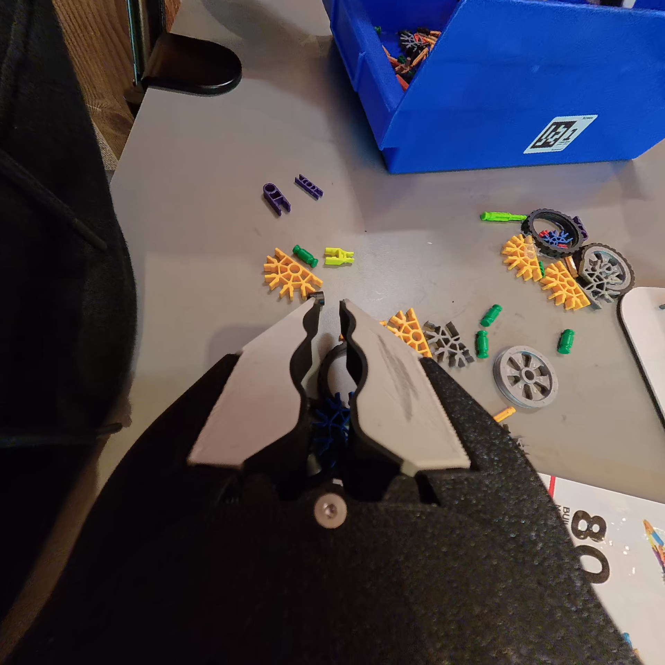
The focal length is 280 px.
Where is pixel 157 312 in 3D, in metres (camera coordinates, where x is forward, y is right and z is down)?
(0.159, -0.100, -0.011)

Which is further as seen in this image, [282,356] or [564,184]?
[564,184]

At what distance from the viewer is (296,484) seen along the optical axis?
135mm

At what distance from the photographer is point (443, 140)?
7.84 inches

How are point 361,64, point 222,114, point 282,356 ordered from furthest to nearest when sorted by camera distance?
point 222,114 → point 361,64 → point 282,356

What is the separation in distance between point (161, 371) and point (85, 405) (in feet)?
0.109

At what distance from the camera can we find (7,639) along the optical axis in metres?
0.107

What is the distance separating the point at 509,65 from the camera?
155 mm

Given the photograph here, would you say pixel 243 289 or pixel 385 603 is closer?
pixel 385 603

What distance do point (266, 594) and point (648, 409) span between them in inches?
10.22

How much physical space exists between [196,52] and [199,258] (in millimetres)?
194

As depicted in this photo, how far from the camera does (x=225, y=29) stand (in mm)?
255

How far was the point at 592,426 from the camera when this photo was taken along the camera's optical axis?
0.173 m

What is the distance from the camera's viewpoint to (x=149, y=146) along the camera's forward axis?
0.649ft

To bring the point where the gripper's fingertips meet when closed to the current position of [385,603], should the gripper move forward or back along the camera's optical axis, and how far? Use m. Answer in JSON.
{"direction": "back", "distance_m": 0.111}

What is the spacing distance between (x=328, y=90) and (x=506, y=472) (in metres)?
0.310

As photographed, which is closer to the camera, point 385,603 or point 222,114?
point 385,603

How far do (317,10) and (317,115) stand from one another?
15.9cm

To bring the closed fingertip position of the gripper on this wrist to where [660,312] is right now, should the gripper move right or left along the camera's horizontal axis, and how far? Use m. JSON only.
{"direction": "right", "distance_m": 0.245}

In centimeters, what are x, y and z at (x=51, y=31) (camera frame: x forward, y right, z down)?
(10.0, -10.0, -10.8)

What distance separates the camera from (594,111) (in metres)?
0.203

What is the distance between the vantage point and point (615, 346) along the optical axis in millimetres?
197

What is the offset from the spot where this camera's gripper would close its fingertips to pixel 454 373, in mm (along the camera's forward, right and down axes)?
(20, 75, 40)

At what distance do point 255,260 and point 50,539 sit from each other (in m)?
0.163

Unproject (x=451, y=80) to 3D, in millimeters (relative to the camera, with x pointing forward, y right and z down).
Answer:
(157, 67, -142)

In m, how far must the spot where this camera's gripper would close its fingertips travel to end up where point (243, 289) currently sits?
0.060

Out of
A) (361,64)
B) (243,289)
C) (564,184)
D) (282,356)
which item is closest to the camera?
(282,356)
